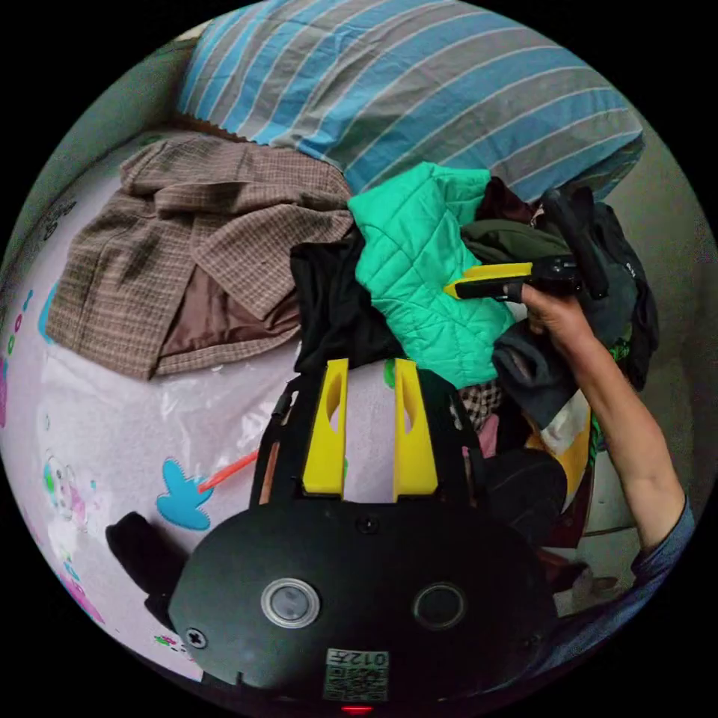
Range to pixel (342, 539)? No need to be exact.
4 centimeters
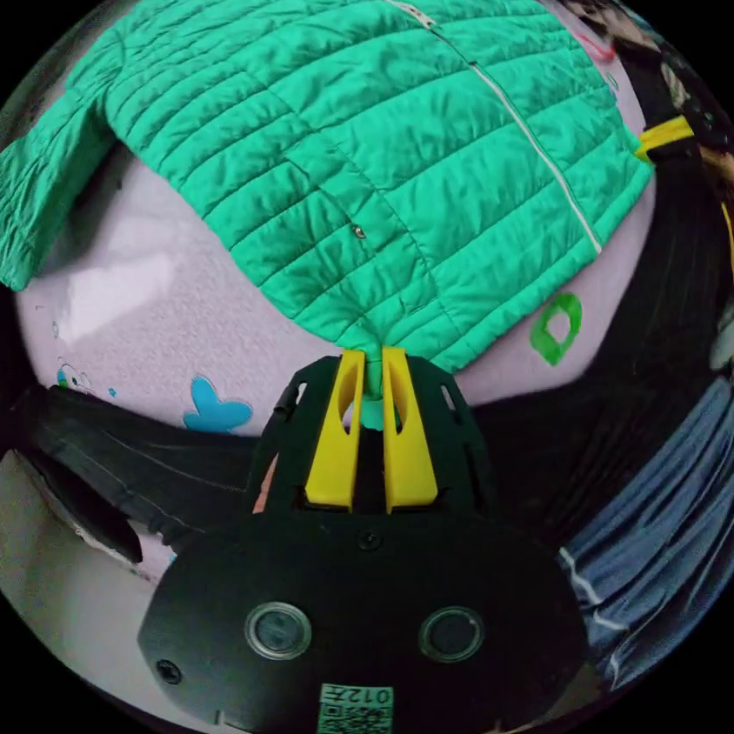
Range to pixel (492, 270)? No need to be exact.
15 centimeters
